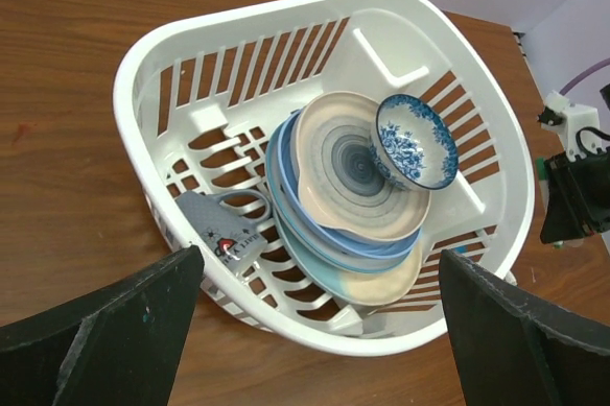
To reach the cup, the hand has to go left.
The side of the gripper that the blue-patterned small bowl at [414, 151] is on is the right.
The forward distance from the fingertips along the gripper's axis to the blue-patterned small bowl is 29 centimetres.
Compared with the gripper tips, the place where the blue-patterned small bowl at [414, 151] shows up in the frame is higher.
